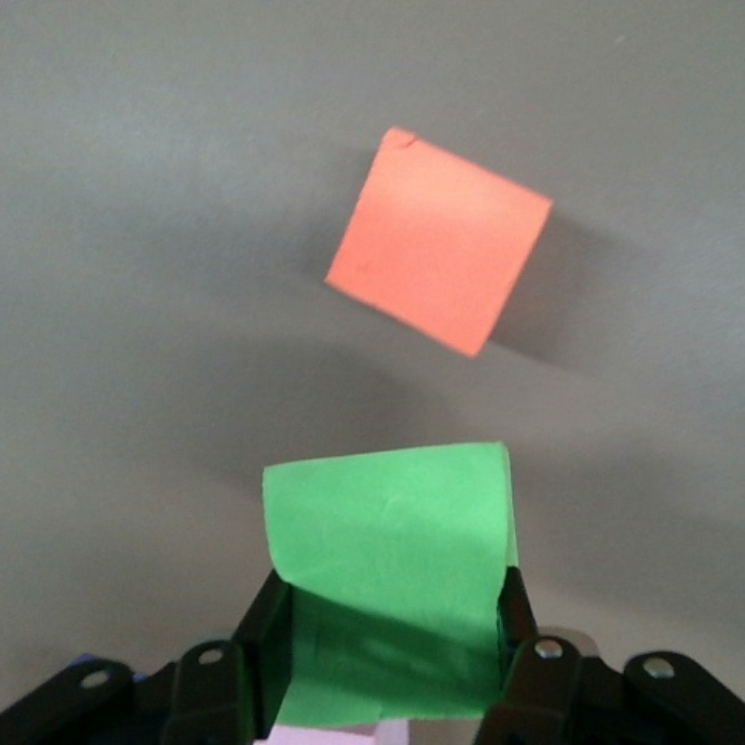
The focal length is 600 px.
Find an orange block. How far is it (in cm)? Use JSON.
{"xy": [440, 239], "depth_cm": 20.6}
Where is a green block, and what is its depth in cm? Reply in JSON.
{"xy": [391, 544], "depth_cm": 13.7}
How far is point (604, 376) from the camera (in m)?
0.263
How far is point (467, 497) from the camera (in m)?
0.135
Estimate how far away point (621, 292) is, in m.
0.256
